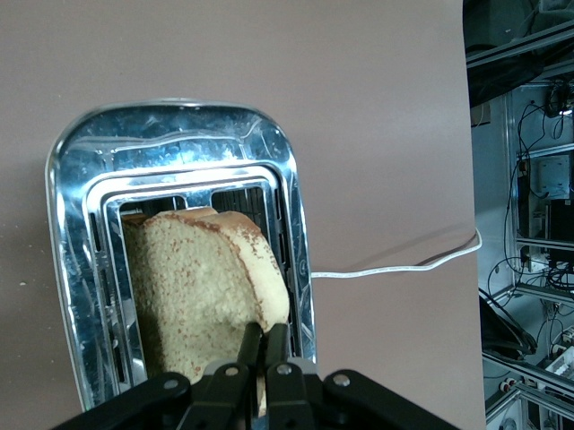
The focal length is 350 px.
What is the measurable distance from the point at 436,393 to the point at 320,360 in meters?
0.28

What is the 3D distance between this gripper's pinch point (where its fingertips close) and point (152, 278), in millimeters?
76

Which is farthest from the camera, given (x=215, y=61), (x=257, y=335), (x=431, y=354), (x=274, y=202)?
(x=431, y=354)

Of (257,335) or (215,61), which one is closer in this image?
(257,335)

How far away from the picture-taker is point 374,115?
51.3cm

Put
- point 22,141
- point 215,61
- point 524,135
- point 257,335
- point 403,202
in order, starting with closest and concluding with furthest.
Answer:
point 257,335 < point 22,141 < point 215,61 < point 403,202 < point 524,135

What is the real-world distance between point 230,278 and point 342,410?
7.5 centimetres

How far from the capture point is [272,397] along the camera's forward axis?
9.8 centimetres

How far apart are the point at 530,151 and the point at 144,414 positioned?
2.46m

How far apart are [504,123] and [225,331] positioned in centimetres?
216.3

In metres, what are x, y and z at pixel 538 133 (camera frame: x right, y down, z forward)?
(1.488, -0.498, 2.049)

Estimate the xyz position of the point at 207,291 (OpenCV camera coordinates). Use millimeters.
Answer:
(-40, 37, 168)

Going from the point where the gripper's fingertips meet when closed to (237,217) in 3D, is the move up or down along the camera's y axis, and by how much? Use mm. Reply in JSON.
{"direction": "up", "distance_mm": 59}

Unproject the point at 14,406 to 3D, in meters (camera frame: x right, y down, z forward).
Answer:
(-0.249, 0.173, 0.313)

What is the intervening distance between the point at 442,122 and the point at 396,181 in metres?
0.15

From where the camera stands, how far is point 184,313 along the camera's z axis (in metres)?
0.18

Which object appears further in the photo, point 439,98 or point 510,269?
point 510,269

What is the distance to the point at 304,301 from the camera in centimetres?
25.2

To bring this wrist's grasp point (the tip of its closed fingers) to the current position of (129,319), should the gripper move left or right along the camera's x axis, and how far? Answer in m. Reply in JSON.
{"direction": "left", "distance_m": 0.079}

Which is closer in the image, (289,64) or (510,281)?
(289,64)

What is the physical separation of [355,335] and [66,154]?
452 mm

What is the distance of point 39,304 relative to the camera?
1.045ft

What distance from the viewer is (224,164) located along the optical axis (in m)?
0.22

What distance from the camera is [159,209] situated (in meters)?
0.21

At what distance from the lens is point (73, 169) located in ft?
0.58

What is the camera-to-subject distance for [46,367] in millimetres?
324

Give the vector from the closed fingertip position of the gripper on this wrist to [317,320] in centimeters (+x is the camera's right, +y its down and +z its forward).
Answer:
(4.9, 8.4, 31.5)
